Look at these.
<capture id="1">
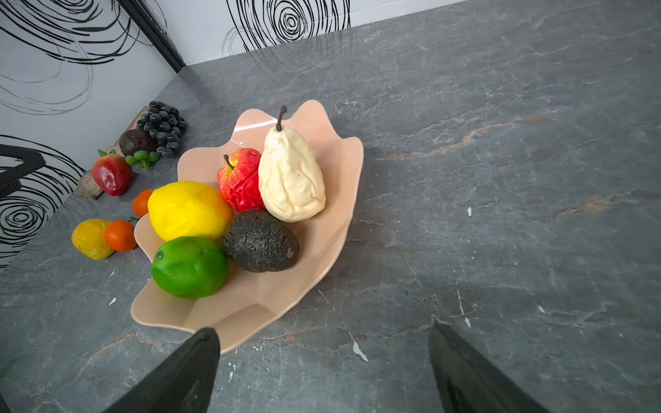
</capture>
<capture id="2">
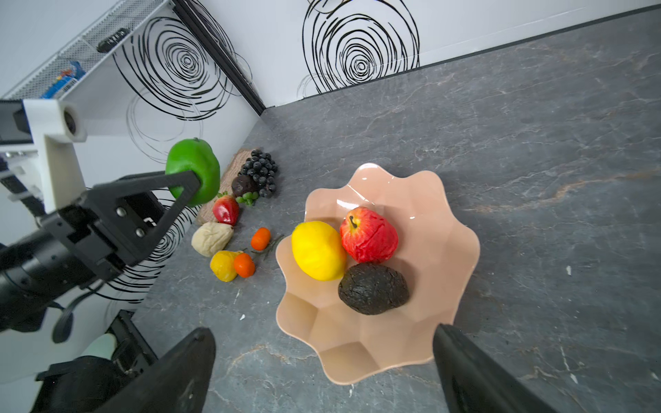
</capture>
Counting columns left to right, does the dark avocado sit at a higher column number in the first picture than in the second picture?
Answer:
no
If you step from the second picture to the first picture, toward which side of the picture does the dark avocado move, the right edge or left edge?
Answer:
left edge
